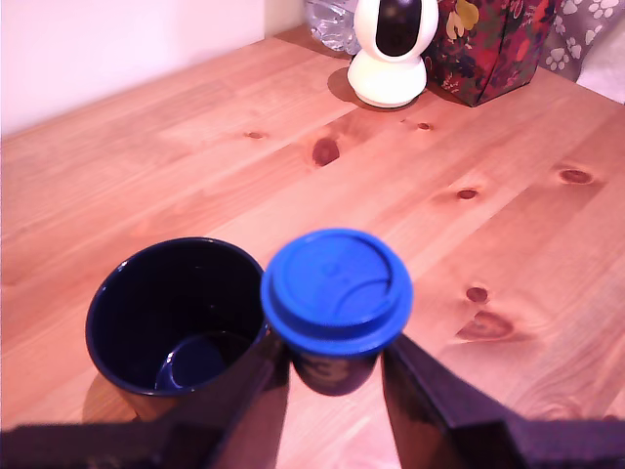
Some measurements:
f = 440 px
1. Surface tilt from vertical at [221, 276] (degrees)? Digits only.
5
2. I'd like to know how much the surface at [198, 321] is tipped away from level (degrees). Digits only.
87
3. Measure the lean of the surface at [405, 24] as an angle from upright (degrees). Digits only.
12
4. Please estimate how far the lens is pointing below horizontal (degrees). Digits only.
49
